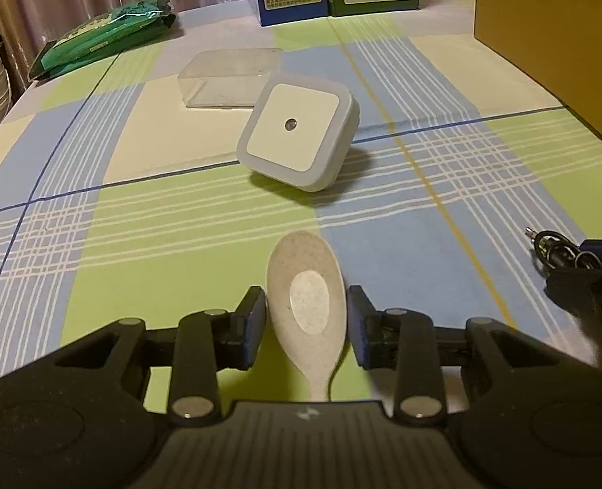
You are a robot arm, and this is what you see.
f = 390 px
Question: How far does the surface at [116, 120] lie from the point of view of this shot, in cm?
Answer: 31.6cm, roughly.

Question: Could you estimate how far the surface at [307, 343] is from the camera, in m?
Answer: Maybe 0.153m.

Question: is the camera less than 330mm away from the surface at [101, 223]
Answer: Yes.

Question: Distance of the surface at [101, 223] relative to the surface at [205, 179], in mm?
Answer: My estimate is 75mm.

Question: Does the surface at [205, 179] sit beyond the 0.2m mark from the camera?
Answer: Yes.

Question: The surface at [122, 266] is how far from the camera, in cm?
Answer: About 20.3cm.

